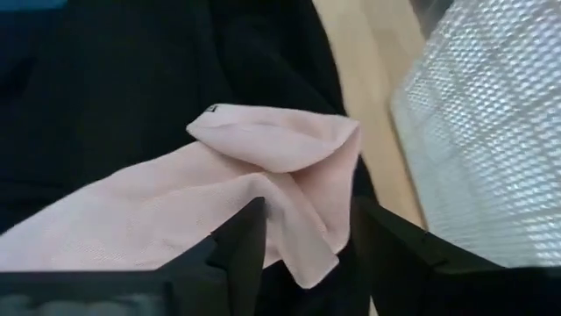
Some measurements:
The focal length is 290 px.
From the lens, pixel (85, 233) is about 4 inches away.
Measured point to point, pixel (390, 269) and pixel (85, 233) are 4 inches apart.
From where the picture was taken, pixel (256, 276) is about 3 inches away.
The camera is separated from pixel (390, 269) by 3 inches.
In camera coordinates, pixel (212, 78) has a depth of 7 inches.
